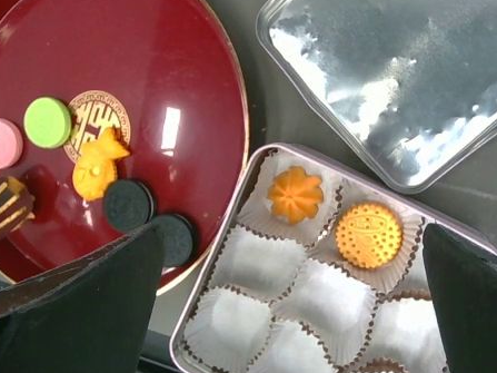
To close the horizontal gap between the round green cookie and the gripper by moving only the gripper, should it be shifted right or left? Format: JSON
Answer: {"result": "left"}
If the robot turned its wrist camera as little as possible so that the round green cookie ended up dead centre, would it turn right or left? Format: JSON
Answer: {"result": "left"}
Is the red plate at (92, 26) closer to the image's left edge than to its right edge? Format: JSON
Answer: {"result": "yes"}
